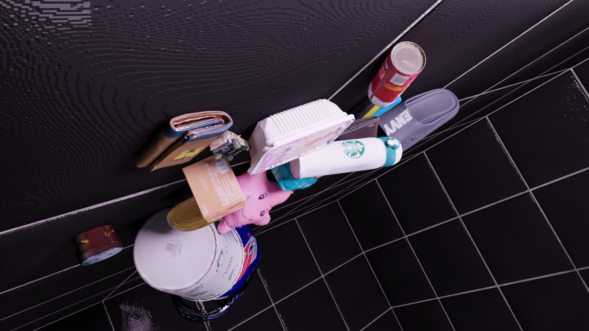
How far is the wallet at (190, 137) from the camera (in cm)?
54.8
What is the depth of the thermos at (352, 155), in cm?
83.8
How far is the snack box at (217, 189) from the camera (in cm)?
74.5
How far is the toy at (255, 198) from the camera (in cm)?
91.7
